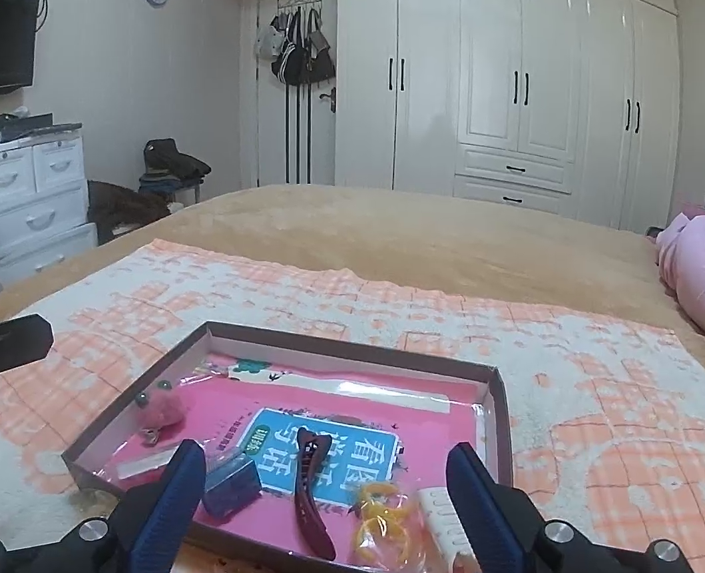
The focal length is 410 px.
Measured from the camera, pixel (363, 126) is 2.595 m away.
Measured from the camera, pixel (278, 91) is 3.120 m away.
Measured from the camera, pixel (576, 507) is 0.241 m away.
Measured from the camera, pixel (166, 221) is 1.019 m away.
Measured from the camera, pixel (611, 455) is 0.292 m away.
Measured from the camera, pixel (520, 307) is 0.597 m away.
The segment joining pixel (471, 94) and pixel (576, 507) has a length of 2.610 m.
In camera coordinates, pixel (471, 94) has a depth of 2.357 m.
